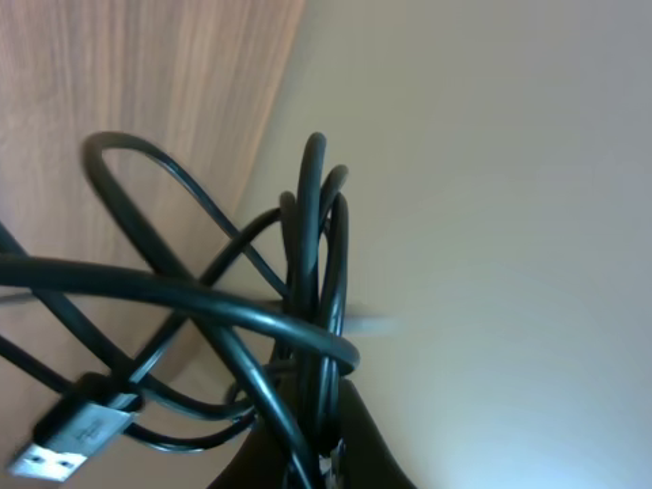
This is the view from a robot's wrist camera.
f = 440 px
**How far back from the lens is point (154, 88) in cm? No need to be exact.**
I'd estimate 35 cm.

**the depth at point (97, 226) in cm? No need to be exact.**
Around 40 cm.

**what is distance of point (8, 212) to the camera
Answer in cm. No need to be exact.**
Close to 30 cm.

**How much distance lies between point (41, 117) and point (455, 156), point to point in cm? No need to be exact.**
Approximately 37 cm.

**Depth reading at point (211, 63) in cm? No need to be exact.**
39 cm or so.

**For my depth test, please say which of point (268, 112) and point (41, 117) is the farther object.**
That would be point (268, 112).

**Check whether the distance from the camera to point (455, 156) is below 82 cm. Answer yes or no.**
yes

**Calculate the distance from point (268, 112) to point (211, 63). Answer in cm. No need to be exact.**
About 15 cm, straight-line.

